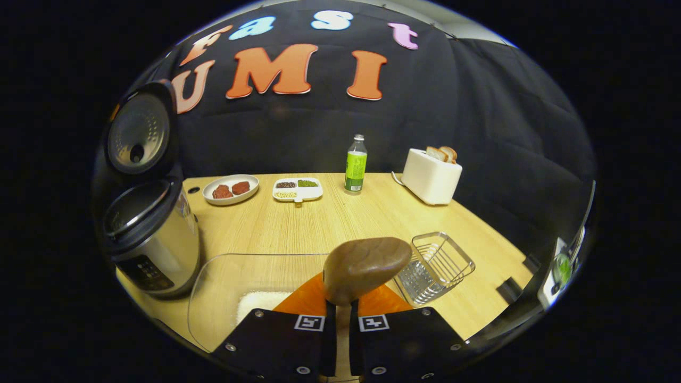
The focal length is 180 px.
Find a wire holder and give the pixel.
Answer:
(435, 265)

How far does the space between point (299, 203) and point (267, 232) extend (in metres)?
0.155

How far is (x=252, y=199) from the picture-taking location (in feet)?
1.642

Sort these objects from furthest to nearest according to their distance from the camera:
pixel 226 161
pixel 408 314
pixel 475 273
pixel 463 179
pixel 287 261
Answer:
pixel 463 179 > pixel 226 161 > pixel 475 273 > pixel 287 261 > pixel 408 314

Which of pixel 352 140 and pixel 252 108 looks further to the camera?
pixel 352 140

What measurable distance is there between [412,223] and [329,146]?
0.515m

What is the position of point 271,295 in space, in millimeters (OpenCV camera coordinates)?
(-112, 180, 210)

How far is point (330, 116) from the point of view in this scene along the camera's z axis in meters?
0.666

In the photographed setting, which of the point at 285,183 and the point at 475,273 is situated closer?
the point at 475,273

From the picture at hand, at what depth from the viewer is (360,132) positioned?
731mm

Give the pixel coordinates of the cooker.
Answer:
(152, 239)

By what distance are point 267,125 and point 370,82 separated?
50.2 cm

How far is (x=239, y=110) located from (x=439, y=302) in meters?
0.920

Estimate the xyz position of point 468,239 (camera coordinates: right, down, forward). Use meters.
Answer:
(0.354, 0.141, 0.367)

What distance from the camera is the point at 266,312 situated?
65 mm

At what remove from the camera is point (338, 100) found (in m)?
0.631

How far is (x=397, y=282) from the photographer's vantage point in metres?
0.236

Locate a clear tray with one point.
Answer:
(224, 282)

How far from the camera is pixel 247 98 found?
1.695ft

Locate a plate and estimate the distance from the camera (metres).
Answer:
(231,190), 0.532 metres

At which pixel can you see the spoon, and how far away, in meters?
(365, 267), 0.071 meters

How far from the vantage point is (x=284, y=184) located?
0.580 meters
